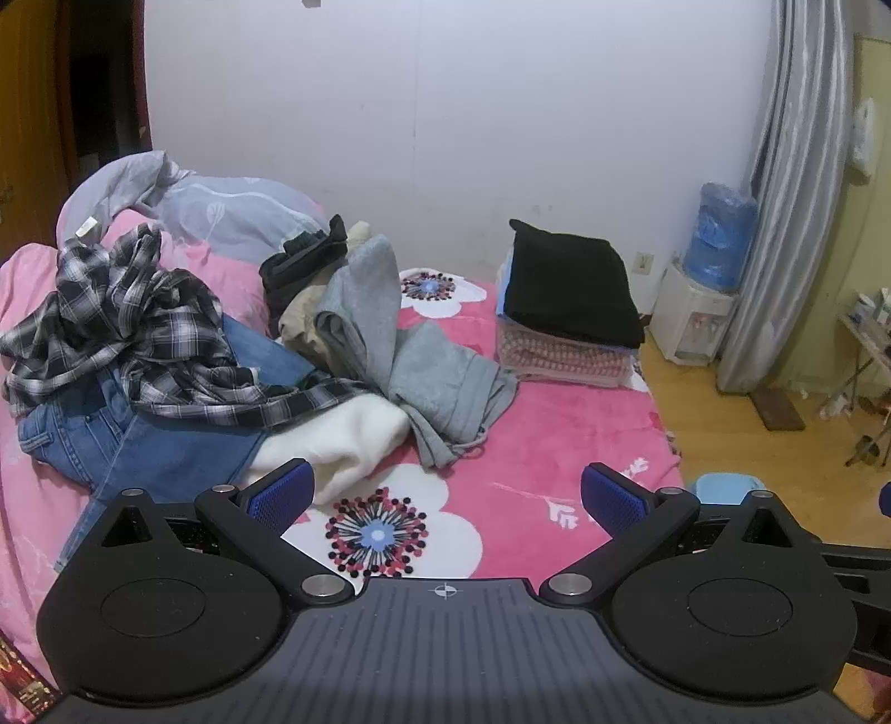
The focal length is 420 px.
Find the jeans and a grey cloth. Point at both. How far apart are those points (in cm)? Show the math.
Jeans: pixel (88, 431), depth ≈ 34.4 cm
Grey cloth: pixel (453, 390), depth ≈ 66.9 cm
Gap in the image plane ≈ 41.9 cm
Depth gap = 66.9 − 34.4 = 32.5 cm
Total distance = √(gap in the image plane² + depth gap²) = √(41.9² + 32.5²) = 53.0 cm
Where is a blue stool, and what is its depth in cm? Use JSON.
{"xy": [716, 488], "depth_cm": 78.9}
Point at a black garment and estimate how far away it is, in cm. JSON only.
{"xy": [567, 287], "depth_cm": 71.3}
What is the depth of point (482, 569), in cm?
45.8
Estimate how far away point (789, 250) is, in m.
1.07
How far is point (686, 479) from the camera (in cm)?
117.6
